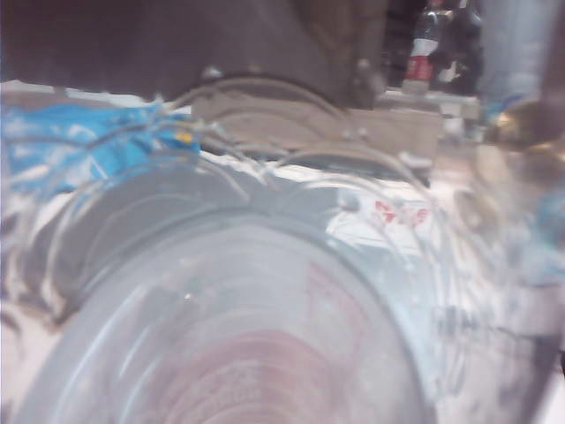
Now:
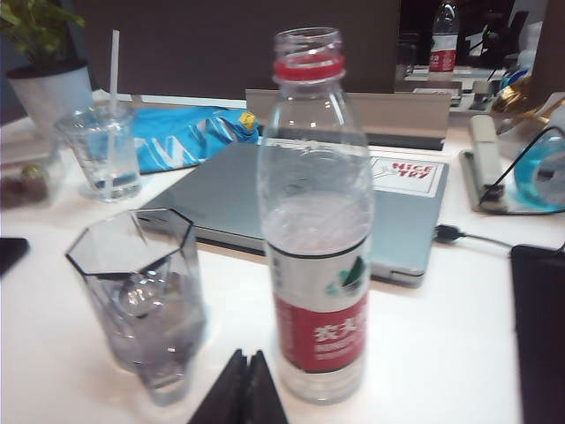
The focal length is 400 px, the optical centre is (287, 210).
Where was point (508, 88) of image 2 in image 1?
[502, 115]
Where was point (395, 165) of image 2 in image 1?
[378, 205]
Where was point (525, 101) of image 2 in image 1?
[529, 132]
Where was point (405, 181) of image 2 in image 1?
[394, 230]
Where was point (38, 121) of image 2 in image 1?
out of view
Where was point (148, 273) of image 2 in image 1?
out of view
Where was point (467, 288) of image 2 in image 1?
out of view
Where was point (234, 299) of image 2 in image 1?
out of view
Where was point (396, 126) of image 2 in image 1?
[374, 151]
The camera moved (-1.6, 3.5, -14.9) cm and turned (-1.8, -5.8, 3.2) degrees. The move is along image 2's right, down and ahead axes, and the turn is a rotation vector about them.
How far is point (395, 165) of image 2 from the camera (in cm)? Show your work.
Match in image 1: (378, 205)
Lens distortion: small
With the camera's turn undone = (378, 205) rotated by (1.8, 5.8, -3.2) degrees = (421, 186)
Shift in x = 421 - 395 = 26 px
Pixels from centre = 421 - 287 = 134 px
Depth = (focal length * move right - pixels from centre * move ahead) / shift = (400 * (-1.6) - 134 * (-14.9)) / 26 = (-640 - (-1996.6)) / 26 = 1356.6 / 26 = 52.2 cm
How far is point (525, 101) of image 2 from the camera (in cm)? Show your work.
Match in image 1: (529, 132)
Lens distortion: small
With the camera's turn undone = (529, 132) rotated by (1.8, 5.8, -3.2) degrees = (585, 97)
Shift in x = 585 - 525 = 60 px
Pixels from centre = 585 - 287 = 298 px
Depth = (focal length * move right - pixels from centre * move ahead) / shift = (400 * (-1.6) - 298 * (-14.9)) / 60 = (-640 - (-4440.2)) / 60 = 3800.2 / 60 = 63.3 cm
